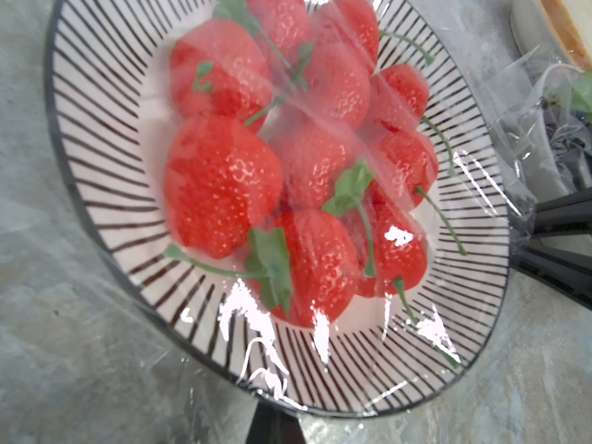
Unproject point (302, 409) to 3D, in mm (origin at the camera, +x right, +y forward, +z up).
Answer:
(2, 88, -52)

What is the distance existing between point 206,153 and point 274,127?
3.1cm

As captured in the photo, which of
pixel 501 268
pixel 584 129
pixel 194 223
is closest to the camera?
pixel 194 223

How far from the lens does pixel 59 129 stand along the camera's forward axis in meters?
0.07

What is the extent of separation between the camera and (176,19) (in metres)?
0.12

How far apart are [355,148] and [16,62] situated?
0.429 feet

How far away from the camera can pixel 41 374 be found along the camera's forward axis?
0.09 m

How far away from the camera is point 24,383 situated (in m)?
0.08

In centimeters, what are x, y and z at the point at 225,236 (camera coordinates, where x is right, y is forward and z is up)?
(-2.2, 9.2, -0.4)

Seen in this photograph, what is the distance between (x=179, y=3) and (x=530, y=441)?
0.27m

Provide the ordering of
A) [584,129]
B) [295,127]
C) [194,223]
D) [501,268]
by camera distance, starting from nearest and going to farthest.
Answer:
[194,223] < [295,127] < [501,268] < [584,129]

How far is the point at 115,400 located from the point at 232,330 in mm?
46

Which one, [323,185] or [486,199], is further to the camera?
[486,199]

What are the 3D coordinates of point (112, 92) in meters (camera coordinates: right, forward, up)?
(-0.059, 0.094, 0.038)

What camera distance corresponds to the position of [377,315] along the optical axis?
126mm

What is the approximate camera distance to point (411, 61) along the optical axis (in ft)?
0.60

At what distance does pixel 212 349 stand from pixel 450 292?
0.12 metres

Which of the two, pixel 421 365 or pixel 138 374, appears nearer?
pixel 138 374

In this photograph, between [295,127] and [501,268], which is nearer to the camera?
[295,127]

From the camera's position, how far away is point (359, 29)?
5.73 inches

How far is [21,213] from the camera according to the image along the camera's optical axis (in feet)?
0.31

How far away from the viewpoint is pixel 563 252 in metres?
0.17

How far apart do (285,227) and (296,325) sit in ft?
0.10
